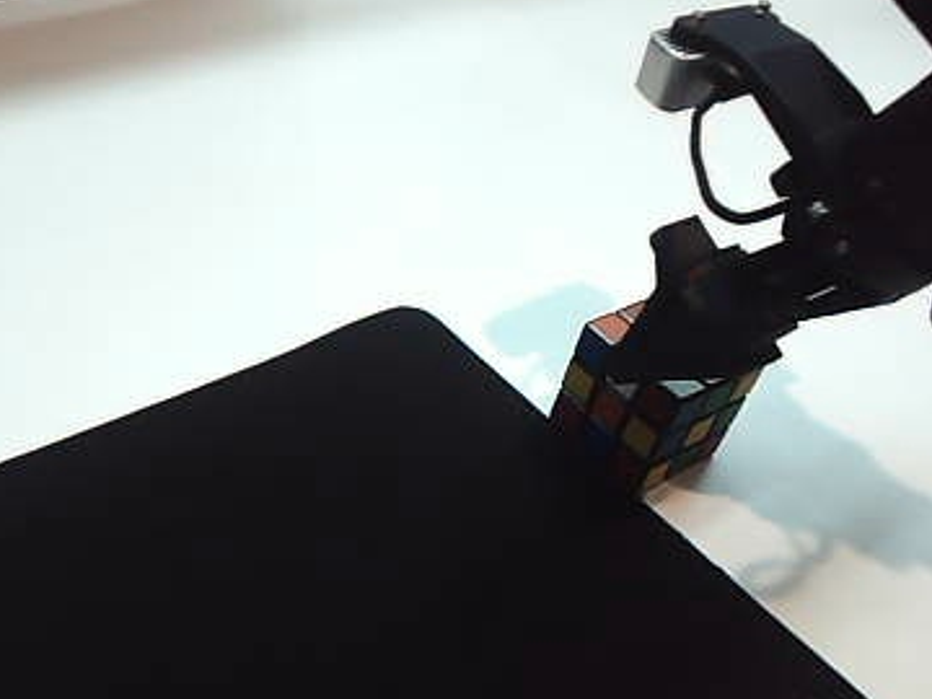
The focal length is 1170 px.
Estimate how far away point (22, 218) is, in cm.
58.0
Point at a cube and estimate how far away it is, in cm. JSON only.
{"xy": [640, 431], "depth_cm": 49.9}
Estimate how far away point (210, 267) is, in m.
0.580
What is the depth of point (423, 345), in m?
0.563
